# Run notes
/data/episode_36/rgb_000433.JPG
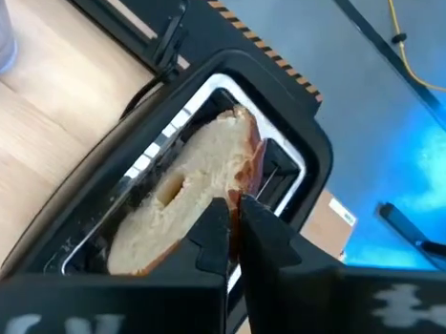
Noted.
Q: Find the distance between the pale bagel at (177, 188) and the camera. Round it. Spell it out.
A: fifteen centimetres
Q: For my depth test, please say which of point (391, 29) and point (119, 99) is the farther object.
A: point (391, 29)
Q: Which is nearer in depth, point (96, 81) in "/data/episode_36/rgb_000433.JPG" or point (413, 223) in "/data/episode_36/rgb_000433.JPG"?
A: point (96, 81) in "/data/episode_36/rgb_000433.JPG"
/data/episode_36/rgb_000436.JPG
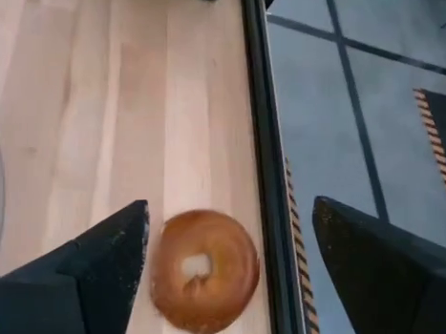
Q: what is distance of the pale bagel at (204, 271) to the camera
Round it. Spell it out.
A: twenty-six centimetres
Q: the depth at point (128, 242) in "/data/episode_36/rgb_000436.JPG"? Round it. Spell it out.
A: eight centimetres
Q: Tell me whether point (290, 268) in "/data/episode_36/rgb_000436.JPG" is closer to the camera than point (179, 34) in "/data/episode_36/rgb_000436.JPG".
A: yes
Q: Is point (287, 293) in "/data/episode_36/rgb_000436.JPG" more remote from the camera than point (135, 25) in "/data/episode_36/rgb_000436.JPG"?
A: no
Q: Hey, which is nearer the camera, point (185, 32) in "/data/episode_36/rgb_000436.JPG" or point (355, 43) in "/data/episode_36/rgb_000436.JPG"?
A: point (185, 32) in "/data/episode_36/rgb_000436.JPG"
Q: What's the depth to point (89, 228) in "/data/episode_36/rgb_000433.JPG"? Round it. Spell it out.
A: fourteen centimetres
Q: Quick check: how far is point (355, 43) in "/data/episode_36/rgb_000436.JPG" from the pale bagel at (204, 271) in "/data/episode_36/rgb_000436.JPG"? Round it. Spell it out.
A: two hundred forty-six centimetres
